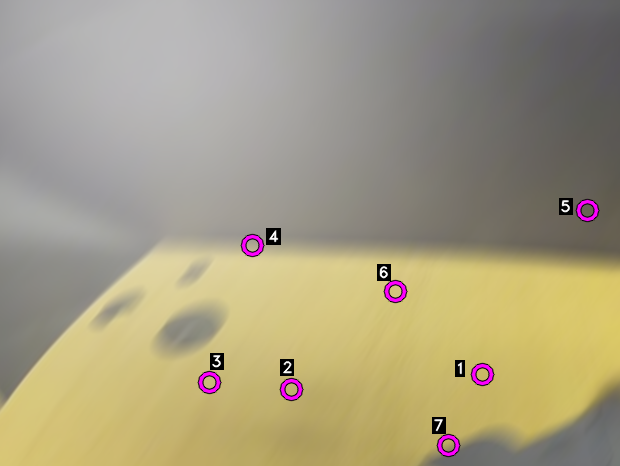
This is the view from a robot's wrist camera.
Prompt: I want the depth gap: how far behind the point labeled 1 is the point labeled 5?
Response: 2.1 in

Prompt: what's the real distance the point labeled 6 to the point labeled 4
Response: 6.4 in

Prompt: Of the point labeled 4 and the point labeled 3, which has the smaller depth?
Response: the point labeled 3

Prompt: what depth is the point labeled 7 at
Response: 7.7 in

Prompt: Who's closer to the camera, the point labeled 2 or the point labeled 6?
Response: the point labeled 2

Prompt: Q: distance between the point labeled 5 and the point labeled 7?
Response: 8.8 in

